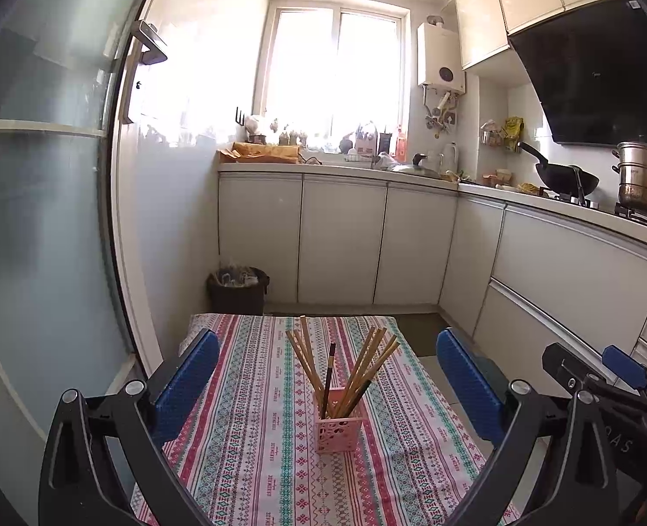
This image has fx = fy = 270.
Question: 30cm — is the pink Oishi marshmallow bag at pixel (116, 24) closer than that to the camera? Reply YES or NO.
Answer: can't see any pink Oishi marshmallow bag

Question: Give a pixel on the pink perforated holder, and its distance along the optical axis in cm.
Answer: (338, 428), 36.8cm

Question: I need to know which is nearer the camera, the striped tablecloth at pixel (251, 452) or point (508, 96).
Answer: the striped tablecloth at pixel (251, 452)

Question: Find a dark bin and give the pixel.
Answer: (238, 289)

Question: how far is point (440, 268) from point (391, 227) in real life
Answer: 39.4cm

